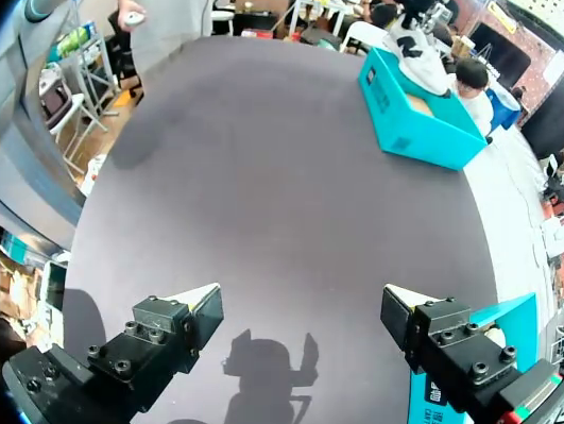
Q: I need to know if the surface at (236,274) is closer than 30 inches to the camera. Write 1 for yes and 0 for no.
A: 1
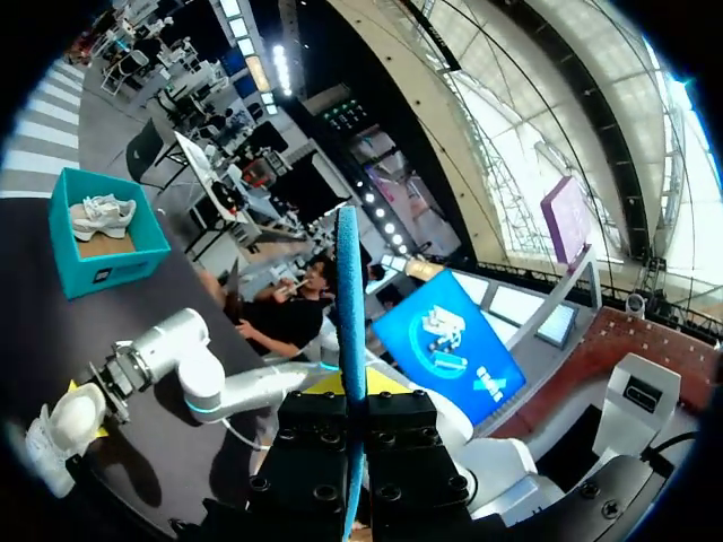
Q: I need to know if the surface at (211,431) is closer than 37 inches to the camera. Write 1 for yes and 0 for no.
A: 1
